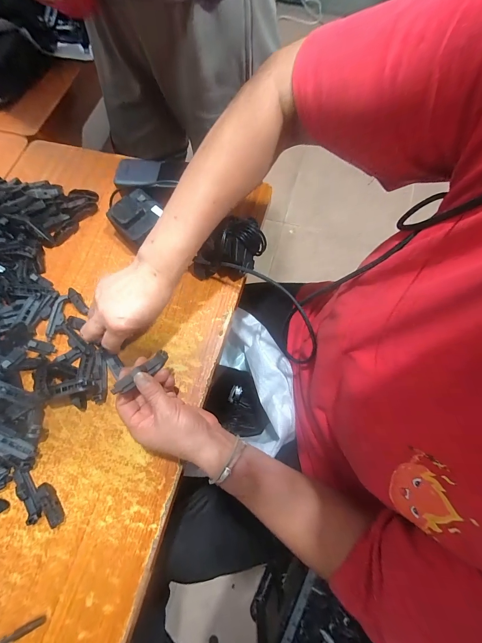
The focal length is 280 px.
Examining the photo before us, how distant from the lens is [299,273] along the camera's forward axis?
116.2 centimetres

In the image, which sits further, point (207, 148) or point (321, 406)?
point (321, 406)

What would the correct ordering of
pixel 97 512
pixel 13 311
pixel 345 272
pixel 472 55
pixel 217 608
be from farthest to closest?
pixel 345 272, pixel 217 608, pixel 13 311, pixel 97 512, pixel 472 55

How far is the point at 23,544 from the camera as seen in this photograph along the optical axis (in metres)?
0.310

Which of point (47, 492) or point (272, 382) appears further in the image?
point (272, 382)

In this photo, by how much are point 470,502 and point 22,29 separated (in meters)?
1.022

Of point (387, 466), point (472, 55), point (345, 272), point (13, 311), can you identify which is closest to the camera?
point (472, 55)

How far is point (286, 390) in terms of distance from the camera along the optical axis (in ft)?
1.481

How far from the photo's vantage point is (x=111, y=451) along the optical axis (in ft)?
1.144

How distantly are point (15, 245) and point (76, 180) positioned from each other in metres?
0.178

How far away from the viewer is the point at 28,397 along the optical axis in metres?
0.350

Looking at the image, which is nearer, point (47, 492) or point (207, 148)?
point (207, 148)

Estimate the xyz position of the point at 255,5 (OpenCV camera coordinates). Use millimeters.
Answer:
(17, -431, 406)

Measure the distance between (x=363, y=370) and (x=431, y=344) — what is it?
67 millimetres

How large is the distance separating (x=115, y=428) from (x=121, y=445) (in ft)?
0.079

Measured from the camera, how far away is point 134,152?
0.632 meters

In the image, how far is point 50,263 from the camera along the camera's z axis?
457 millimetres

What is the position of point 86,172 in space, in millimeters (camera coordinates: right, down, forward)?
(-297, -277, 523)

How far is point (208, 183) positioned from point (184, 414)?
0.250 metres

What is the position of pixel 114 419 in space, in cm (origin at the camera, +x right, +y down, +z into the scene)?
(-17.8, 13.9, 36.6)

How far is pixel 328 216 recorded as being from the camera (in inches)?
47.07

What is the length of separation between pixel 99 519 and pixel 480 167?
0.502 m

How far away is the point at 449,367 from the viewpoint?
0.224m
